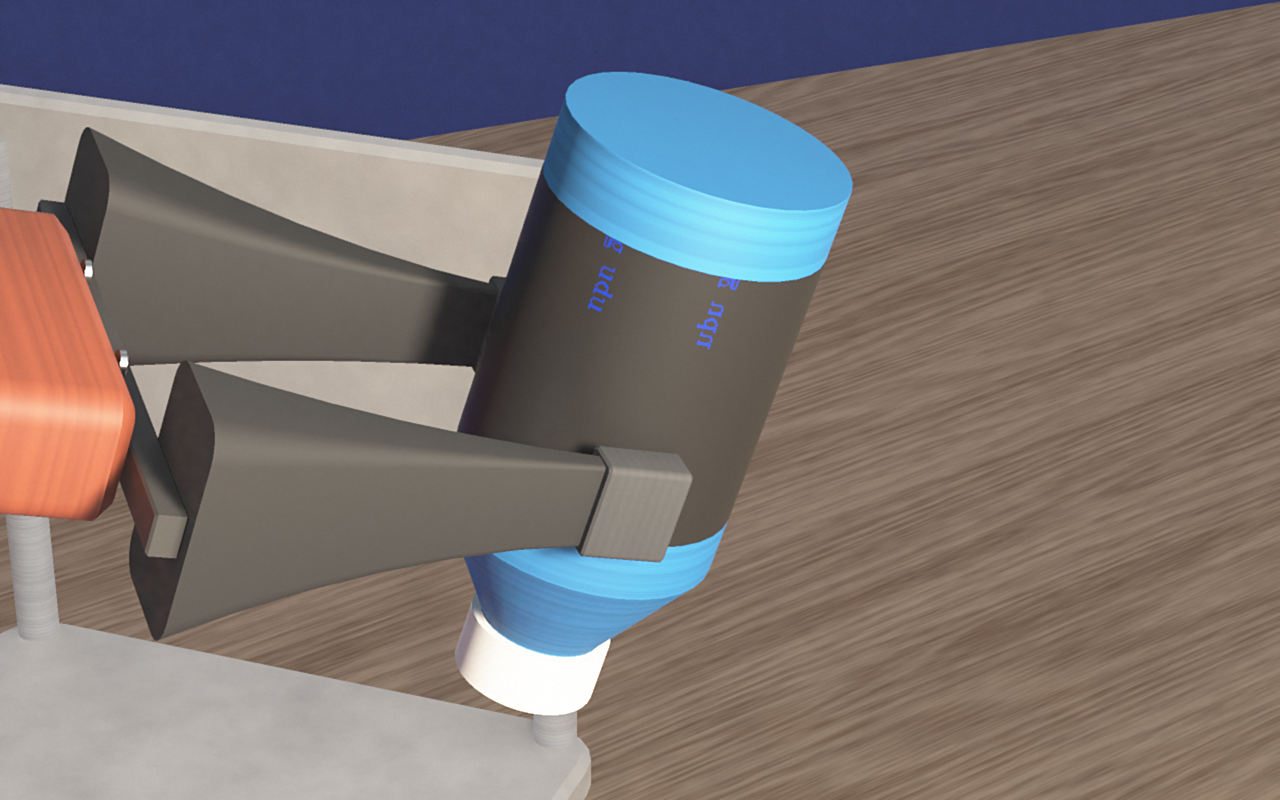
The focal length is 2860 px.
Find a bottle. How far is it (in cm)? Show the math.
Location: (640, 347)
Edge pixels: (519, 709), (725, 93)
Size in the image = sqrt((725 - 519)^2 + (709 - 93)^2) = 650 px
Actual size: about 13.2 cm
Distance from the camera = focal length * actual size / size in the image = 2860 * 13.2 / 650 = 58.1 cm
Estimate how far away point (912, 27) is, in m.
4.36
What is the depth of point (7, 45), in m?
3.76
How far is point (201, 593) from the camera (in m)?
0.49
